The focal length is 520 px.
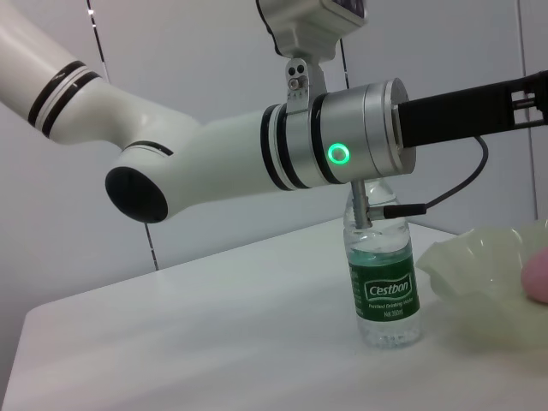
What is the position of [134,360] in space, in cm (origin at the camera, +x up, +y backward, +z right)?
(-16.4, -55.4, -15.4)

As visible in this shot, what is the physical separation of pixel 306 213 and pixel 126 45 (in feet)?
1.363

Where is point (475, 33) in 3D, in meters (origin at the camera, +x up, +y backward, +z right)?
(0.205, -0.621, 0.233)

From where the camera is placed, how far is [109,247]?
83.9 centimetres

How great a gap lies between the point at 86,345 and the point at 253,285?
8.60 inches

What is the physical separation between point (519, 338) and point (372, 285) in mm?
127

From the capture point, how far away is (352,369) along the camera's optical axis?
45.8 centimetres

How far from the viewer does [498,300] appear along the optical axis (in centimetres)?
52.4

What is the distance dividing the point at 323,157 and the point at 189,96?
1.776 ft

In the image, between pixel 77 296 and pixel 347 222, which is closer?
pixel 347 222

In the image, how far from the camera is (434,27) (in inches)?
27.00

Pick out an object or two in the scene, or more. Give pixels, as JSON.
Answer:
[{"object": "peach", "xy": [539, 275]}, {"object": "fruit plate", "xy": [479, 287]}]

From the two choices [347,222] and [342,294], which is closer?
[347,222]

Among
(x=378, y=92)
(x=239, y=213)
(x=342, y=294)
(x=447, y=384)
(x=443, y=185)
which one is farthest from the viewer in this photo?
(x=239, y=213)

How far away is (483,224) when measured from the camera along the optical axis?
0.701 m

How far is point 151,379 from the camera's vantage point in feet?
1.666

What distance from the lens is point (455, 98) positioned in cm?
32.7

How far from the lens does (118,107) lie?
41.8cm
